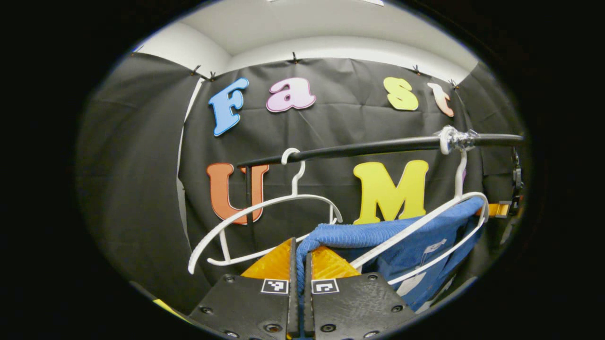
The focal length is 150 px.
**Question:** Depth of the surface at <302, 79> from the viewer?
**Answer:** 57.2 centimetres

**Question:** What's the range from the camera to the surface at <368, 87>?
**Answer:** 53.1 centimetres

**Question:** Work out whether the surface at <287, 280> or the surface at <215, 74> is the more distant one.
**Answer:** the surface at <215, 74>

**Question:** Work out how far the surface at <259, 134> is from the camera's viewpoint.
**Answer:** 57.7 centimetres

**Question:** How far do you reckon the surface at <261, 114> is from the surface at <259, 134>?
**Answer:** 10.3 centimetres

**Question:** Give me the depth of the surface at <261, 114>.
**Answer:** 57.9 centimetres

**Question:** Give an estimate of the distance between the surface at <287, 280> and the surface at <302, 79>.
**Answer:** 75.5 centimetres

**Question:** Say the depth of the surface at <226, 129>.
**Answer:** 59.2 centimetres

